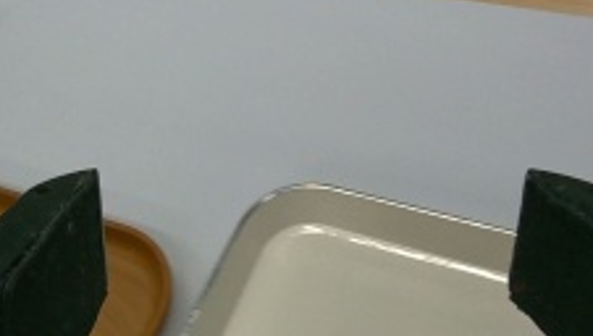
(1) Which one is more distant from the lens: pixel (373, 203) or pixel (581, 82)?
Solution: pixel (581, 82)
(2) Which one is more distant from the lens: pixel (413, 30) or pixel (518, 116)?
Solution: pixel (413, 30)
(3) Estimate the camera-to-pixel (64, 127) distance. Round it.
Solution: 12 in
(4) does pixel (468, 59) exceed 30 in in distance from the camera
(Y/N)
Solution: N
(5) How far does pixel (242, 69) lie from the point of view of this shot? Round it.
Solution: 13 in
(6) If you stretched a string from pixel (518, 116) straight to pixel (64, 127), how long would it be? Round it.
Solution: 9 in
